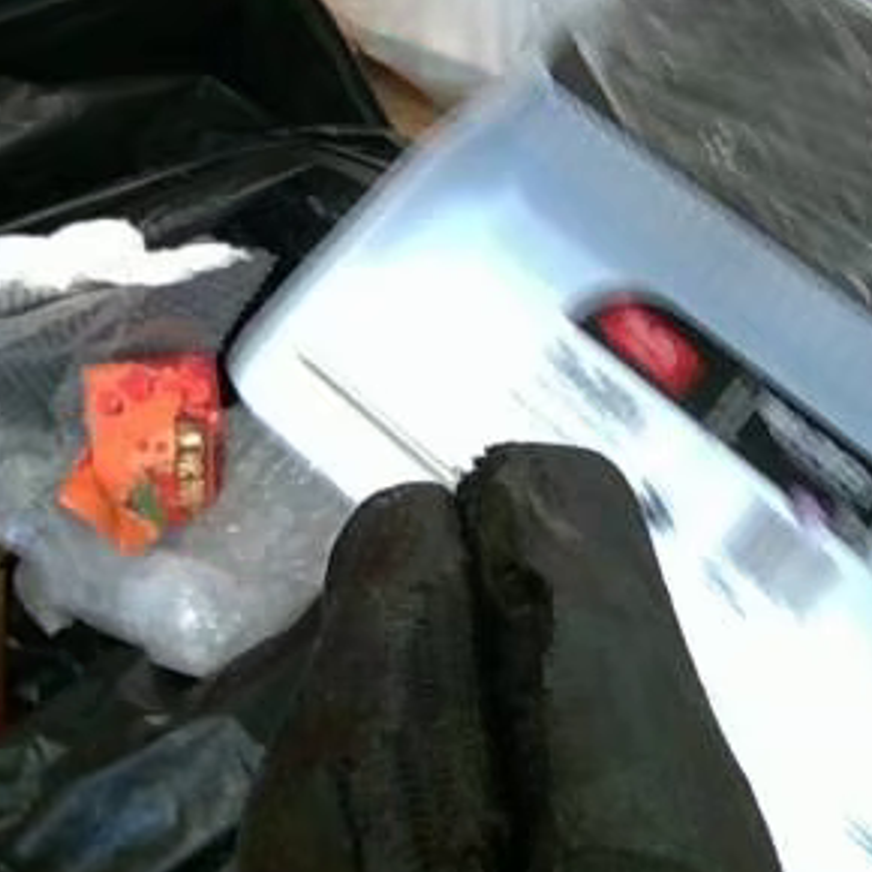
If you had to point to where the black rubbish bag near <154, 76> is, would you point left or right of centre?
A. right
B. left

B

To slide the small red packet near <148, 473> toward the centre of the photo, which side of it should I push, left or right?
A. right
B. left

B

